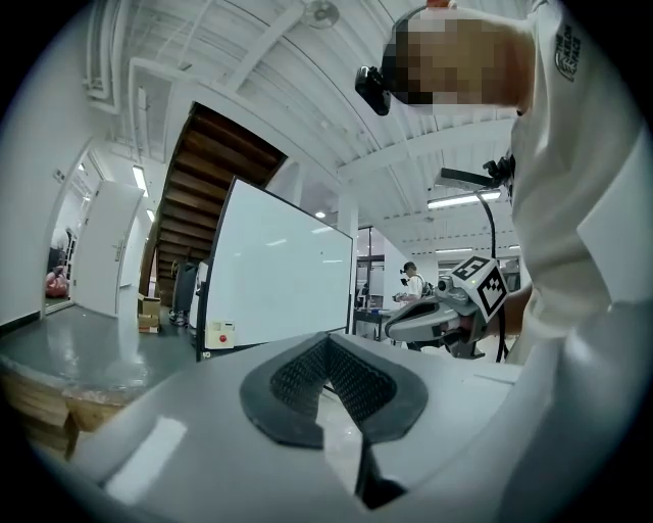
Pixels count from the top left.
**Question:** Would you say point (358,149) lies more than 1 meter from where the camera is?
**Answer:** yep

